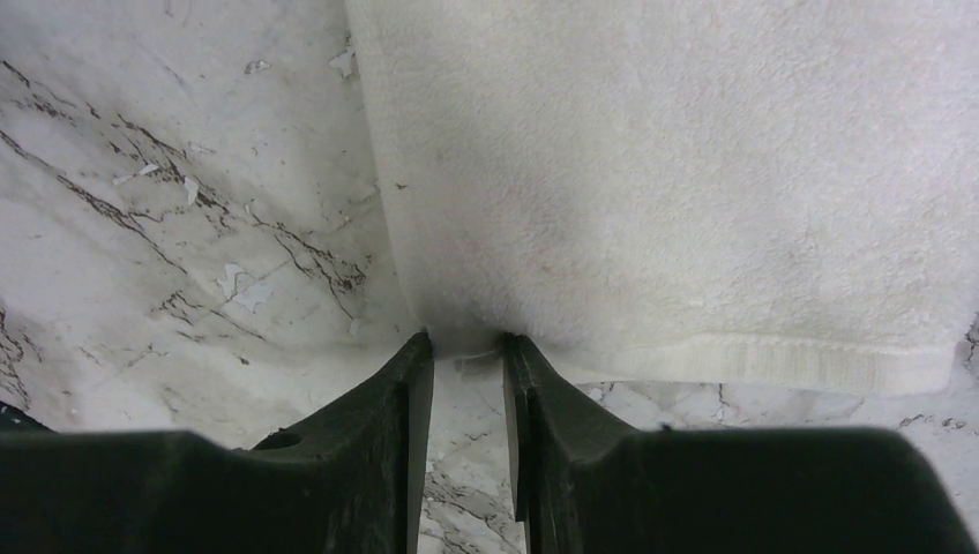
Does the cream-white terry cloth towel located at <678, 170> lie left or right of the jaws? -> Right.
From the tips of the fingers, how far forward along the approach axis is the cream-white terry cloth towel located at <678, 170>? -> 2.1 centimetres.
